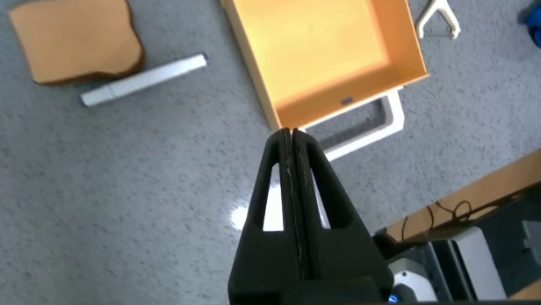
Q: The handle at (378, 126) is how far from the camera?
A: roughly 15.7 inches
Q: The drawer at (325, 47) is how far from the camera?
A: roughly 14.6 inches
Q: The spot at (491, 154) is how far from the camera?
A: roughly 17.4 inches
